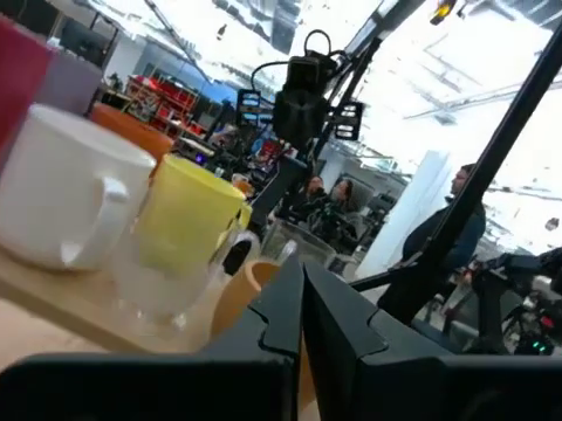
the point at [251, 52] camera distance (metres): 5.11
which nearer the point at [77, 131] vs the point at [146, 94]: point at [77, 131]
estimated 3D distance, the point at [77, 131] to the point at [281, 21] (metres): 5.30
